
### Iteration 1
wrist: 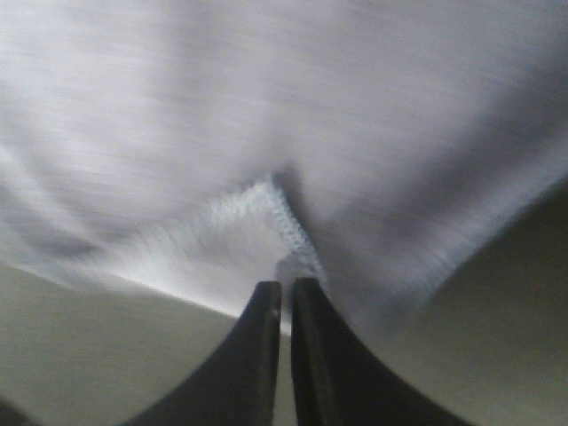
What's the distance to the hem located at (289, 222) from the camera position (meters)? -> 0.122 m.

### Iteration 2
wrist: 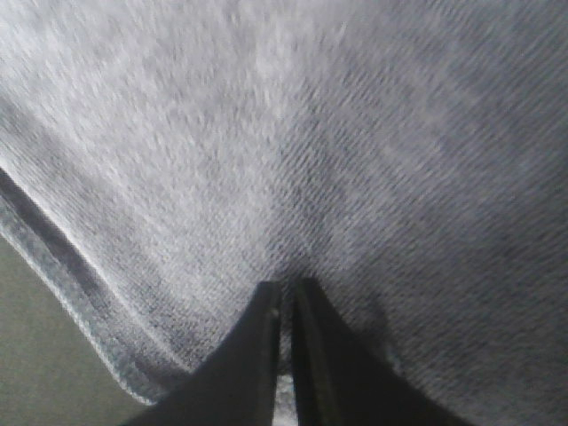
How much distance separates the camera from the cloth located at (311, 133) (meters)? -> 0.121 m.
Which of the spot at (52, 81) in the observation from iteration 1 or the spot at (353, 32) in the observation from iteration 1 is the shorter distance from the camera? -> The spot at (353, 32) in the observation from iteration 1.
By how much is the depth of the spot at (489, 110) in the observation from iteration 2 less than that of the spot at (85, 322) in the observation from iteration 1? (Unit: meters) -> 0.062 m.
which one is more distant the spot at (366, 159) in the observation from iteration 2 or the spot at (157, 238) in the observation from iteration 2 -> The spot at (157, 238) in the observation from iteration 2.
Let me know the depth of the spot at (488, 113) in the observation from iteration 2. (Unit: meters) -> 0.107 m.
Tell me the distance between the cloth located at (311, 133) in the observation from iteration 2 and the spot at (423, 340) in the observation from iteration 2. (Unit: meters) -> 0.064 m.
